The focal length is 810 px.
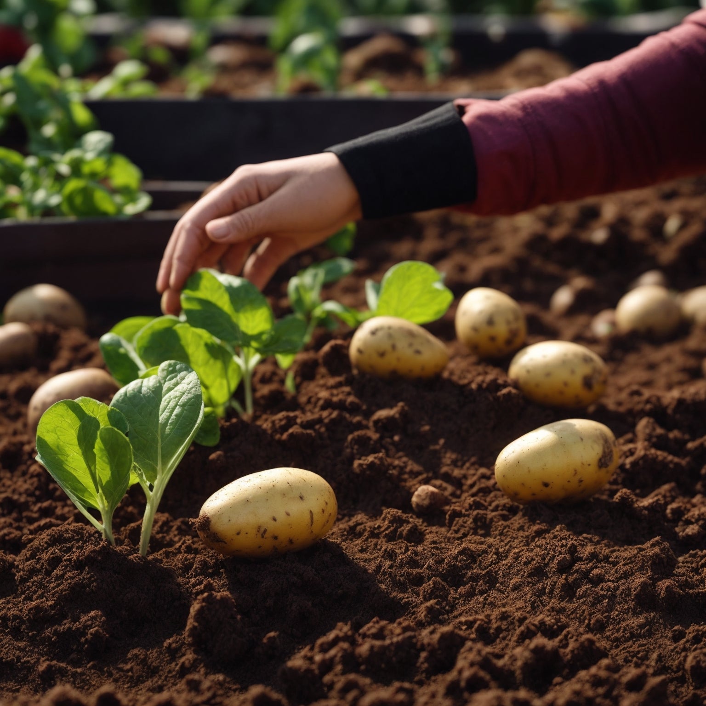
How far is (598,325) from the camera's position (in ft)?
9.70

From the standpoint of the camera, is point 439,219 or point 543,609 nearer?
point 543,609

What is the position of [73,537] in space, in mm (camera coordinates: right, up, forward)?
(-600, -396, 1751)

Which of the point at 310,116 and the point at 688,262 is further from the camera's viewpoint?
the point at 310,116

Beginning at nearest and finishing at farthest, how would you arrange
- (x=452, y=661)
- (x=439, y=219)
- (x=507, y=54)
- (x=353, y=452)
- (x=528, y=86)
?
(x=452, y=661)
(x=353, y=452)
(x=439, y=219)
(x=528, y=86)
(x=507, y=54)

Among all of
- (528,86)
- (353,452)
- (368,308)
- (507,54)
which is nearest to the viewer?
(353,452)

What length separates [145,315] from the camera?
317 centimetres

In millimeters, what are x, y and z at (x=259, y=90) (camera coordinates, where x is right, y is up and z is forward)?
(-564, 1588, 4934)

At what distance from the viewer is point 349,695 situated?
142cm

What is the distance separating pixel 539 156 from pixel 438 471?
3.29ft

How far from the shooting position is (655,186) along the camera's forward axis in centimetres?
382

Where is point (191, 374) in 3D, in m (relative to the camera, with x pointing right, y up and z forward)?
(-0.35, -0.05, 1.79)

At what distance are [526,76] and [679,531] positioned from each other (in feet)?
11.6

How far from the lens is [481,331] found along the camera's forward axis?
239cm

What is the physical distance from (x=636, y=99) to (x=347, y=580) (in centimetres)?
167

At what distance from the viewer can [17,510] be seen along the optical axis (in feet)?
6.45

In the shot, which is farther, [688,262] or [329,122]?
[329,122]

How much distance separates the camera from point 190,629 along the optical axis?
1.55 m

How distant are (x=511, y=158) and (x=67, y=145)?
81.0 inches

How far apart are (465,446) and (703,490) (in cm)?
59

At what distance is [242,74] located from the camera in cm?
534

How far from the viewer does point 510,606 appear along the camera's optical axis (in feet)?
5.32

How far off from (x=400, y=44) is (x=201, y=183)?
204cm
